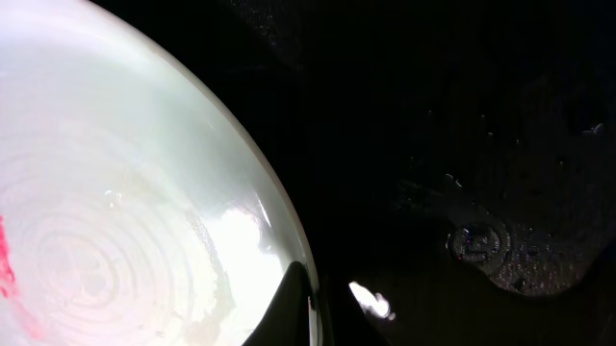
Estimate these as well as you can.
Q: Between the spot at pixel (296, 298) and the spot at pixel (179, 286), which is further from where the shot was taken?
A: the spot at pixel (179, 286)
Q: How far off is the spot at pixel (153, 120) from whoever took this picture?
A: 9.5 cm
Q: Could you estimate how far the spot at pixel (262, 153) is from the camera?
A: 9.2 cm
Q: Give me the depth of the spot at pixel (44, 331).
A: 13.0 cm
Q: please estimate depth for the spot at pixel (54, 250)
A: 11.7 cm
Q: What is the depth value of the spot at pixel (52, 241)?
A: 11.6 cm
